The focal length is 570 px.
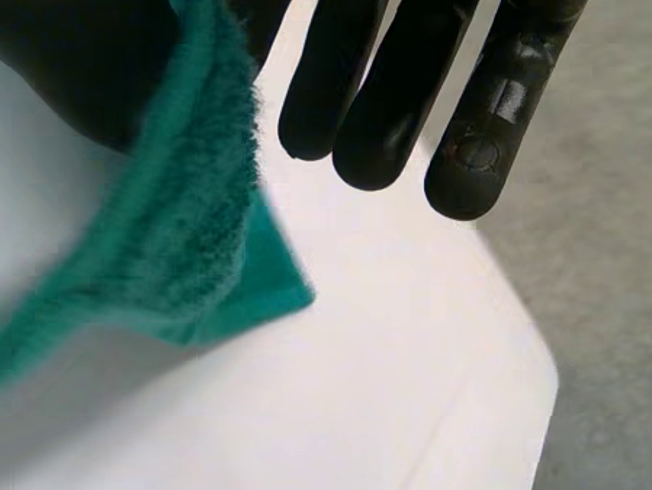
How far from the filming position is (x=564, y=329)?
777mm

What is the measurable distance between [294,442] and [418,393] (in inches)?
6.48

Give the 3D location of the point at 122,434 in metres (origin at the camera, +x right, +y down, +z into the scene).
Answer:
(-0.117, 0.108, 0.328)

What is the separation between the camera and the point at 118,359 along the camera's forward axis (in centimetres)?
34.6

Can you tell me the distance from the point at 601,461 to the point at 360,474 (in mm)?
532

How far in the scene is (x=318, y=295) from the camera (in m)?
0.495

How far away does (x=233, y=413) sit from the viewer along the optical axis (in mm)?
378

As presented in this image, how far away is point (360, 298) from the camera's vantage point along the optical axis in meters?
0.539

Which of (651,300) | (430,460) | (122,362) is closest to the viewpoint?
(122,362)

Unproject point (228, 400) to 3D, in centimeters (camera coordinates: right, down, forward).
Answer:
(-6.4, 10.2, 38.1)

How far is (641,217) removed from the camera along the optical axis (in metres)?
0.691

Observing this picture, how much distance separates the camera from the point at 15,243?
340 millimetres

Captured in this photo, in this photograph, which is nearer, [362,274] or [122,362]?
[122,362]

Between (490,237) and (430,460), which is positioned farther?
(490,237)

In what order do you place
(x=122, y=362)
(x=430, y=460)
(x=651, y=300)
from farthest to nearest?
1. (x=651, y=300)
2. (x=430, y=460)
3. (x=122, y=362)

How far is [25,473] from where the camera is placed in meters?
0.288

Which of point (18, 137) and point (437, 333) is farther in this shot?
point (437, 333)

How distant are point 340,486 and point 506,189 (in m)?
0.475

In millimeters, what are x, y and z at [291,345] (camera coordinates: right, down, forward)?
(-27, 76, 444)

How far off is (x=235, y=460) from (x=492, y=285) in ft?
1.572

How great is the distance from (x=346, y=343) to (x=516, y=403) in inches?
10.49

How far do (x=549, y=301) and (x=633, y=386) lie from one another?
0.141 meters

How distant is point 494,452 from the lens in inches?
22.51
